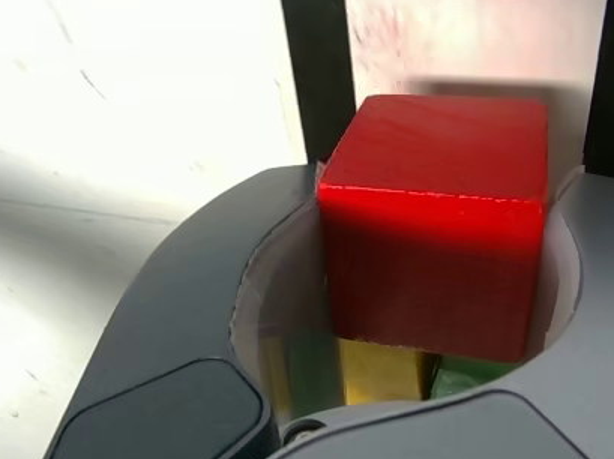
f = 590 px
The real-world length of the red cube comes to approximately 5.5 cm.
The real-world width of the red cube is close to 3.9 cm.
